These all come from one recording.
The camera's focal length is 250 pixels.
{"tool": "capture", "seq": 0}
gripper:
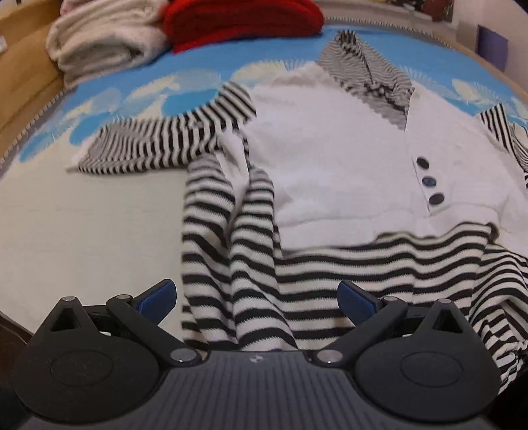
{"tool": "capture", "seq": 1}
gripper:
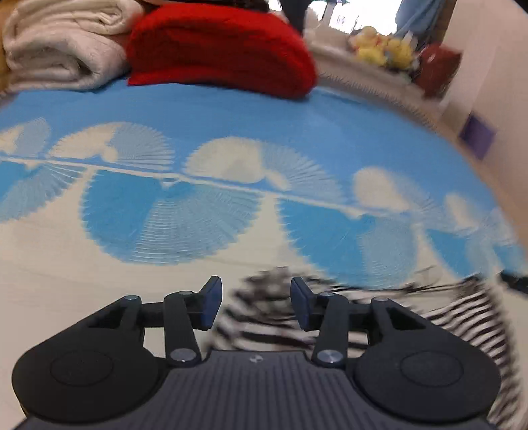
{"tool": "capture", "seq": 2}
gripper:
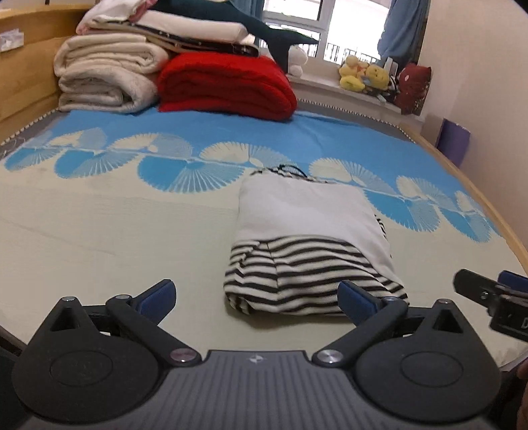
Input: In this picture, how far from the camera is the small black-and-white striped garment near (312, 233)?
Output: 350 millimetres
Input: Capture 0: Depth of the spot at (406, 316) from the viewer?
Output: 81 millimetres
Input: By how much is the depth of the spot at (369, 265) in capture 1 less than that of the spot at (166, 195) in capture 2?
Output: 163 millimetres
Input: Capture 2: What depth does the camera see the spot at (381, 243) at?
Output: 374 millimetres
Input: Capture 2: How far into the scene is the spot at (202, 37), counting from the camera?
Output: 837 millimetres
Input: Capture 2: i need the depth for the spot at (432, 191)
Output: 743 millimetres
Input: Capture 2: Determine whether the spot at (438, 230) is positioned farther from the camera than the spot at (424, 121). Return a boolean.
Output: false
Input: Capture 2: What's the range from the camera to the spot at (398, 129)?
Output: 1359 millimetres
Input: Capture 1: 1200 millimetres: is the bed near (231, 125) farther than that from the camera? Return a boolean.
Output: false
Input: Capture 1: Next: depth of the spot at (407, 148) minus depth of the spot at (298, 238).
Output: 348 millimetres
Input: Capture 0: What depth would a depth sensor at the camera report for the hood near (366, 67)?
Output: 463 millimetres
